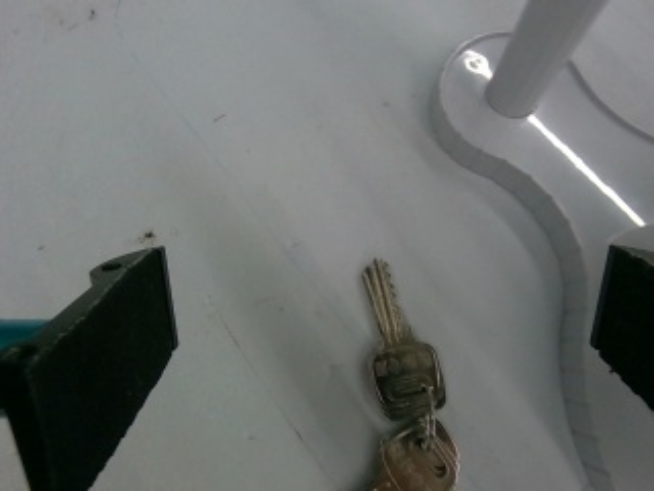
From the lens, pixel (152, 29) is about 0.201 m away.
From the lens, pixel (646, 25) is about 0.187 m away.
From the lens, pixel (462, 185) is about 0.174 m away.
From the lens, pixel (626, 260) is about 0.084 m away.
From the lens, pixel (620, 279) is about 0.086 m away.
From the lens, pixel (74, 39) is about 0.202 m away.
